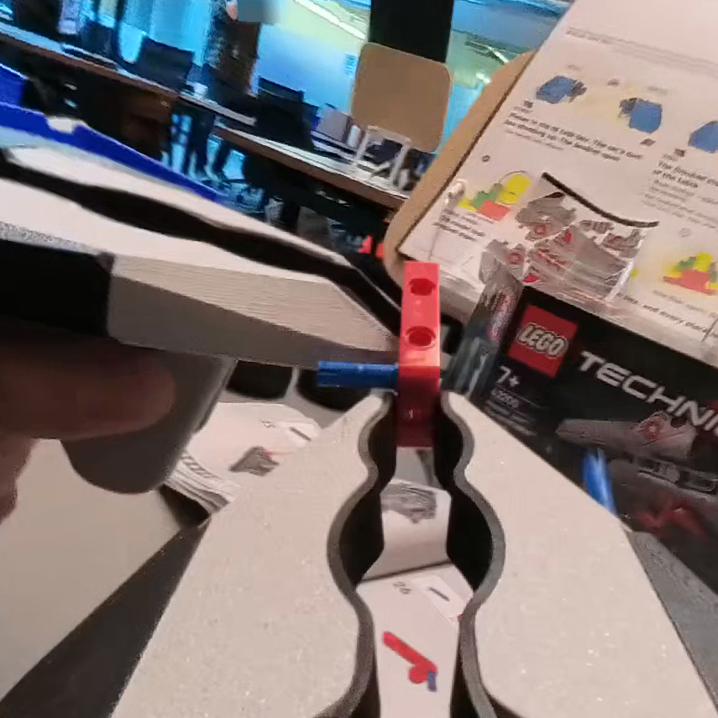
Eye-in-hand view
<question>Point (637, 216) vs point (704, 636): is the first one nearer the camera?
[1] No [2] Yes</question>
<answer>[1]</answer>
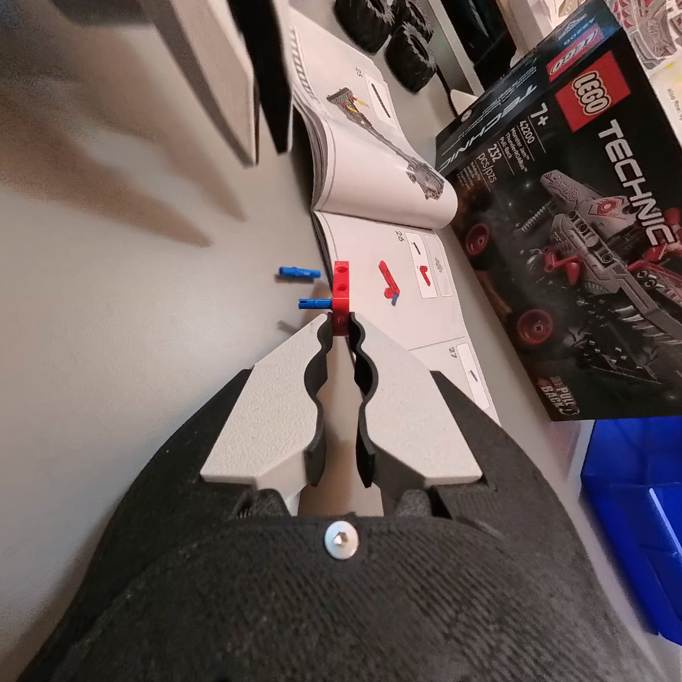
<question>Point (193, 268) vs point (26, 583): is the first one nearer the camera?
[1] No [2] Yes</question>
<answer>[1]</answer>
